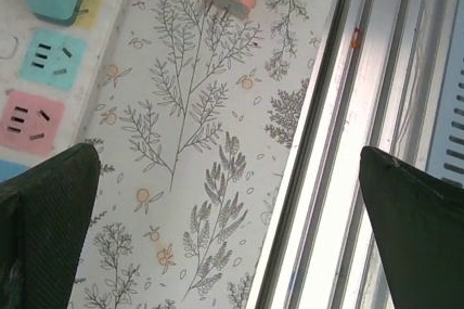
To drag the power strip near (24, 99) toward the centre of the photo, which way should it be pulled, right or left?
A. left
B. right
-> B
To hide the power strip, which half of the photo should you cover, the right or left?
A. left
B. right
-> A
